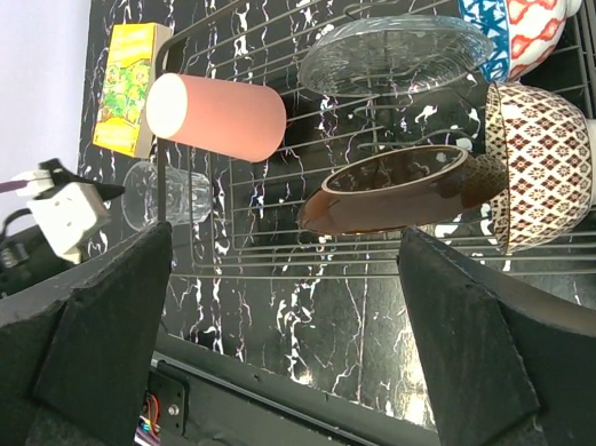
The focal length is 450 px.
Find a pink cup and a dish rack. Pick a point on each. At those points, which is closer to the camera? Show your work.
Pink cup: pixel (237, 120), depth ≈ 44.0 cm
Dish rack: pixel (252, 238), depth ≈ 54.2 cm
Depths: 44.0 < 54.2
Closer to the camera: pink cup
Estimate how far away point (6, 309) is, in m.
0.080
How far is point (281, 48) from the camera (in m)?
0.533
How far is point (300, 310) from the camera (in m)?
0.492
